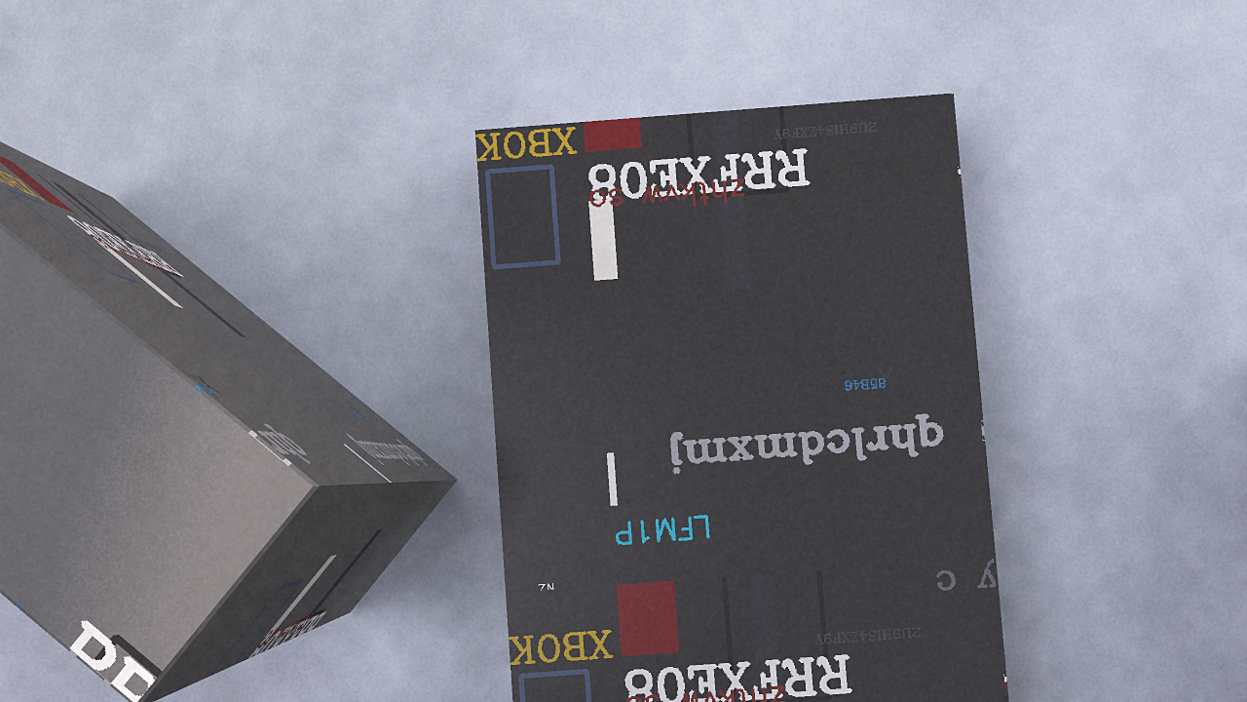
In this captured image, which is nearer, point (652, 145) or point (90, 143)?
point (652, 145)

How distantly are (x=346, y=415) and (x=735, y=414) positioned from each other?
124mm

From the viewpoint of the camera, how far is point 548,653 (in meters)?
0.493

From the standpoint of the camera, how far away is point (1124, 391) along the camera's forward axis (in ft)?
1.732

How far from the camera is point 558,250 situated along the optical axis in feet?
1.651

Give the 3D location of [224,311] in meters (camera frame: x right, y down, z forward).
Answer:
(-0.123, -0.012, 0.475)

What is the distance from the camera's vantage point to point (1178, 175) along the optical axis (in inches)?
20.99

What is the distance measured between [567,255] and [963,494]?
148 millimetres

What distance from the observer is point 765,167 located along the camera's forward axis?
50.3 centimetres

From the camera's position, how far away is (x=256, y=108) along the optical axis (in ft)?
1.782

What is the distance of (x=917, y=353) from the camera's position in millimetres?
498

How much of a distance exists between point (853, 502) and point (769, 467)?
29 mm

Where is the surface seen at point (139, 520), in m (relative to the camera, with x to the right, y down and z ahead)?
(-0.099, 0.035, 0.316)

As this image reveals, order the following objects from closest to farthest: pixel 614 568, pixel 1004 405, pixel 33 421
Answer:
pixel 33 421 < pixel 614 568 < pixel 1004 405

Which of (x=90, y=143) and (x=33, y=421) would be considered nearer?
(x=33, y=421)

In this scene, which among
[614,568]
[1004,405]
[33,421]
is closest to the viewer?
[33,421]

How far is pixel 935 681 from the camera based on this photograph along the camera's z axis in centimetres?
48.9

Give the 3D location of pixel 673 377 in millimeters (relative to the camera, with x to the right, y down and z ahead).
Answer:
(16, 9, 499)

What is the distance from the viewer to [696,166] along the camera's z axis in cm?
50.4

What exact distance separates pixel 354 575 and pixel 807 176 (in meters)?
0.191

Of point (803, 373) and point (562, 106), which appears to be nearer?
point (803, 373)

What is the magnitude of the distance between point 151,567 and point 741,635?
0.226m

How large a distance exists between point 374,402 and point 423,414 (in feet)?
0.057
